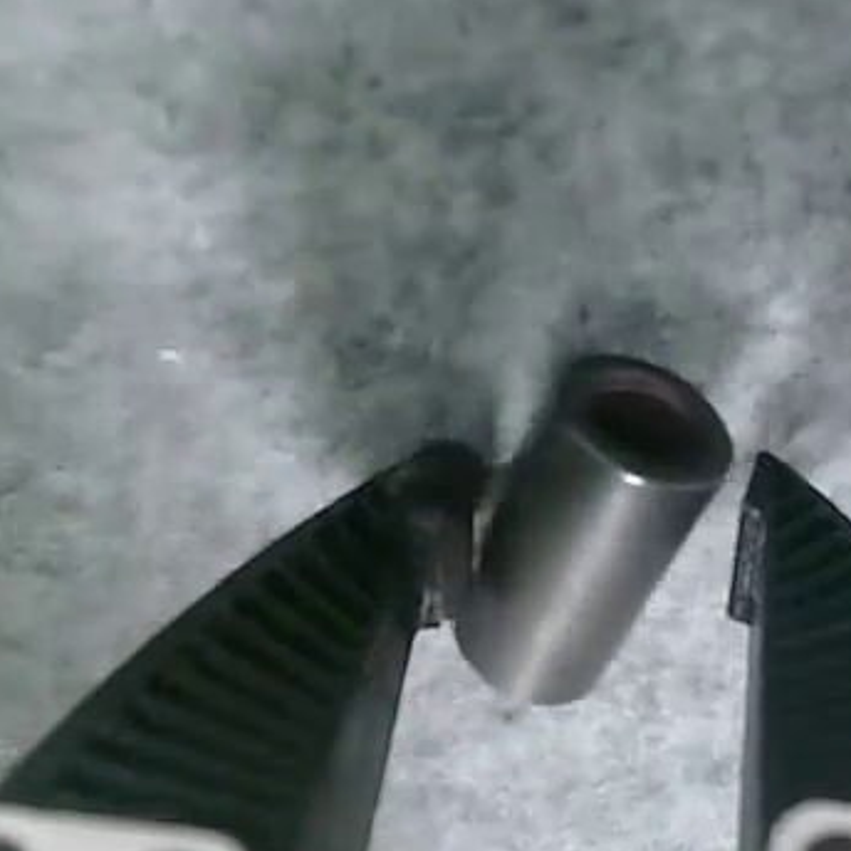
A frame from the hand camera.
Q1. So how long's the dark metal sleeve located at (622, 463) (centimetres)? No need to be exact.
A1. Probably 3 centimetres.

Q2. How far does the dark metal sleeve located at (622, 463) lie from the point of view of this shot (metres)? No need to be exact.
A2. I'd estimate 0.10 metres.

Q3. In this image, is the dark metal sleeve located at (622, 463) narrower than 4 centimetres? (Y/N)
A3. Y.

